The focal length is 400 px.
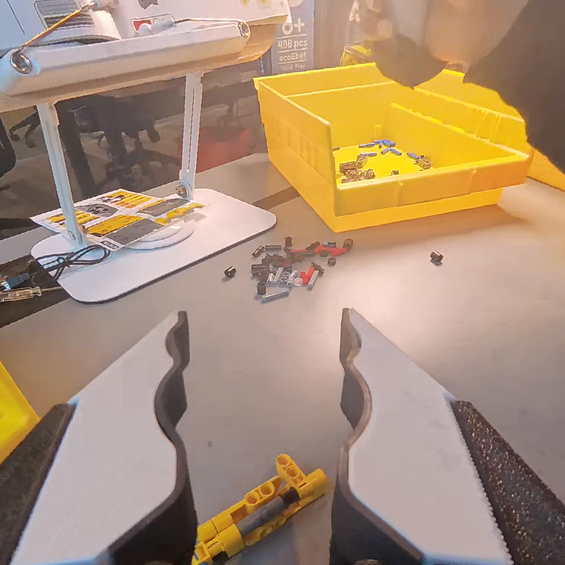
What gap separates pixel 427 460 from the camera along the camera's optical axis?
7.4 cm

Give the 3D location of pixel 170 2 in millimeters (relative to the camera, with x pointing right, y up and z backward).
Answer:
(-88, 207, -358)

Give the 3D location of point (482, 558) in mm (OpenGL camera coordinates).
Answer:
(31, -43, -56)

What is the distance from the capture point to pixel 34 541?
5.6cm

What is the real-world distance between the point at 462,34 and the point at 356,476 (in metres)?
0.30

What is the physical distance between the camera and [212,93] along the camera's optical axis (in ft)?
6.53

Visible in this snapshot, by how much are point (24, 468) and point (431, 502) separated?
75mm

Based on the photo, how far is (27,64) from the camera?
27.4cm

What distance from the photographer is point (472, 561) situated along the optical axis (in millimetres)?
56

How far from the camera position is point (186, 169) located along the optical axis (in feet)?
1.58

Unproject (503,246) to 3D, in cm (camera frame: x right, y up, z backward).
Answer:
(20.2, 2.6, -38.8)

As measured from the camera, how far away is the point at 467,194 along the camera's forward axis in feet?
1.40

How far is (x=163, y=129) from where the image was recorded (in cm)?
287.3

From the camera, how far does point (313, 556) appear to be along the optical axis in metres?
0.16
